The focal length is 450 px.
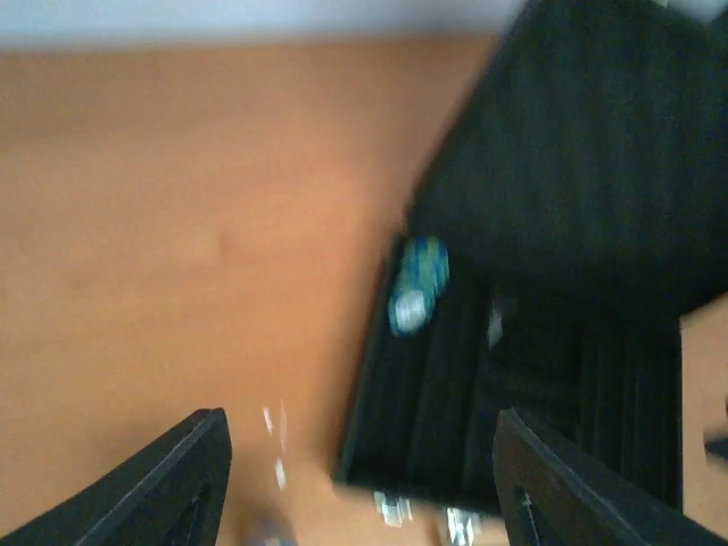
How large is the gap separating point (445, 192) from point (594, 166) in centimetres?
10.1

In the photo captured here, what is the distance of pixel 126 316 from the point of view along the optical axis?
0.33 meters

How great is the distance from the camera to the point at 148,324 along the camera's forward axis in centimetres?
33.0

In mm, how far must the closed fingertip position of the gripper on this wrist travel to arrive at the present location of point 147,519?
45

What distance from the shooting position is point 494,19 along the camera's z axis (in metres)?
0.49

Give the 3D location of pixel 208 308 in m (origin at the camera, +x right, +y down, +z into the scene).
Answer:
(-0.117, 0.026, 0.345)

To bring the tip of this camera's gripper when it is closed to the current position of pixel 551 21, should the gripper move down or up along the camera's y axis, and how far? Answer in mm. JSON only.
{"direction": "up", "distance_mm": 171}

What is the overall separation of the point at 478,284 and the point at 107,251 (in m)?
0.30

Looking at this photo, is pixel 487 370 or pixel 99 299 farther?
pixel 487 370

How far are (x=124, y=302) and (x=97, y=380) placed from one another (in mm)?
58

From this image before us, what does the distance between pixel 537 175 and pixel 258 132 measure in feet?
0.79

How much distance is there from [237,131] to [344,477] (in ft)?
0.98

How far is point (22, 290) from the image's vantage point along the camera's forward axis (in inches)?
12.33

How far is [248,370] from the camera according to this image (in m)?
0.34

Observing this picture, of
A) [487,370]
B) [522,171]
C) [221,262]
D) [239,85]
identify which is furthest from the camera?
[239,85]

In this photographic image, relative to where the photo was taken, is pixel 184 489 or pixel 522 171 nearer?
pixel 184 489

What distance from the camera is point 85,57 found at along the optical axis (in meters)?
0.38

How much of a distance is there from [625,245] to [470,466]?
21.6 cm

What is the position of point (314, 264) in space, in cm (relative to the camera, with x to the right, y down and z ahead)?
(-3.8, -0.9, 38.0)

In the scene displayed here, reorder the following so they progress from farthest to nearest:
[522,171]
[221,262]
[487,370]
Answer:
[487,370] → [221,262] → [522,171]

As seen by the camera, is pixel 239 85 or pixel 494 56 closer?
pixel 494 56

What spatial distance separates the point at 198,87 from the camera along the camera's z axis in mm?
397

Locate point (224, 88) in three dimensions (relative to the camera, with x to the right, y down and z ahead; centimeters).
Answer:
(-12.3, -17.1, 40.4)

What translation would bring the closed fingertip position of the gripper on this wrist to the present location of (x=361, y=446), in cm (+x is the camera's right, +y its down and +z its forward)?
(0.0, 9.3, 23.6)

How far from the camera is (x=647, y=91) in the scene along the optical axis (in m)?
0.26

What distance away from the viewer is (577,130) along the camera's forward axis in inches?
11.11

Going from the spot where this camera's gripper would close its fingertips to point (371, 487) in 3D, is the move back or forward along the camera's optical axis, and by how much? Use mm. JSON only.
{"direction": "forward", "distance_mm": 227}
